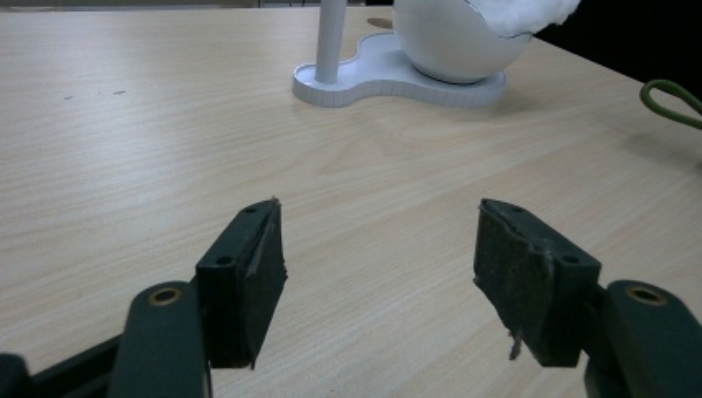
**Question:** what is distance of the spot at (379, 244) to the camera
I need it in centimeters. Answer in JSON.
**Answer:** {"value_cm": 20.1}

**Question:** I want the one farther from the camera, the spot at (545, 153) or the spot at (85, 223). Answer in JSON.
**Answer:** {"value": "spot at (545, 153)"}

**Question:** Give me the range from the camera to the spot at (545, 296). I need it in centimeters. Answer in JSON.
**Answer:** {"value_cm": 7.1}

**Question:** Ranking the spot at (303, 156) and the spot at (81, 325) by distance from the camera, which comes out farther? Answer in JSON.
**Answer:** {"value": "spot at (303, 156)"}

